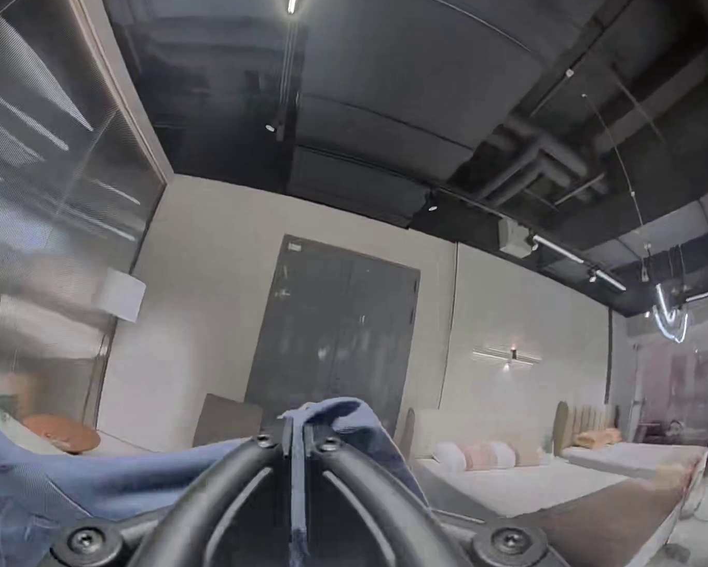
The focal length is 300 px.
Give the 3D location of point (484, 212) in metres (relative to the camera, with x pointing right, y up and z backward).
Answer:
(1.743, 0.937, -3.660)

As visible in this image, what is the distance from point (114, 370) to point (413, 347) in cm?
284.4

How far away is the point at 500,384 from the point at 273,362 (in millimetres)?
2511

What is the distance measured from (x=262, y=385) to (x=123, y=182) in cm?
214.0

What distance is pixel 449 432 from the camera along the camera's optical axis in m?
2.502

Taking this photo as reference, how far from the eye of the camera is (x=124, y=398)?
6.204ft

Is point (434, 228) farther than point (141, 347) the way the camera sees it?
Yes

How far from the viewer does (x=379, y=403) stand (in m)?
2.647

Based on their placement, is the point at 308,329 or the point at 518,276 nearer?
the point at 308,329

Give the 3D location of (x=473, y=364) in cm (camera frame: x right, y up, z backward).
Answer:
(131.7, -84.7, -299.3)

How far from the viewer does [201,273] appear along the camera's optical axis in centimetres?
245.9

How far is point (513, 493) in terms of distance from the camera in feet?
4.927

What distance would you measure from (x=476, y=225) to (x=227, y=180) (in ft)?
9.790

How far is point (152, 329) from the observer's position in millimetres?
2168

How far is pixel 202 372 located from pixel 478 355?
2.800 m

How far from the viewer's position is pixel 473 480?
180.9cm

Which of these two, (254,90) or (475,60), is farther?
(254,90)

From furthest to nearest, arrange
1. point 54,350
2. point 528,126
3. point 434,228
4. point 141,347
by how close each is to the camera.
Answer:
point 434,228
point 528,126
point 141,347
point 54,350

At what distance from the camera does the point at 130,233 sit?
212.0 cm

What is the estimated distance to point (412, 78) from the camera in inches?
57.89

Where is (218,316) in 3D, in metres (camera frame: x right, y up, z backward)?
(-1.189, -0.287, -2.409)

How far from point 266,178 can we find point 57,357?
100.63 inches

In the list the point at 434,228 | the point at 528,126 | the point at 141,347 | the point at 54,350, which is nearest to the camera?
the point at 54,350
